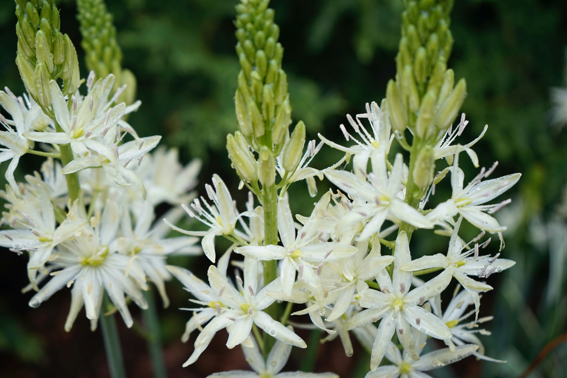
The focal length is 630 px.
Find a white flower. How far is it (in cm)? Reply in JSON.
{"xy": [399, 307], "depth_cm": 28.3}
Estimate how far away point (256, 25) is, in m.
0.270
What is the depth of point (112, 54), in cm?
38.1
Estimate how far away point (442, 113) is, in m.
0.267
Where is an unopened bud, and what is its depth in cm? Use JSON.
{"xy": [451, 105], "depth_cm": 26.5}
